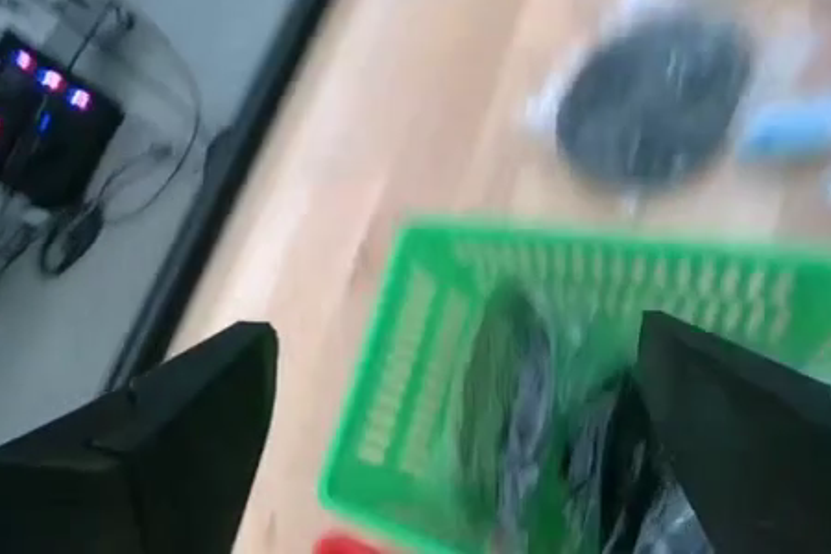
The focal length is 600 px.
- vertically in the picture, does the round dark grey disc go down or up to reach the green tray @ (774,296)?
= down
- Is the round dark grey disc too wide for the robot's fingers, which open to 5.1 centimetres? Reply YES or NO.
= YES
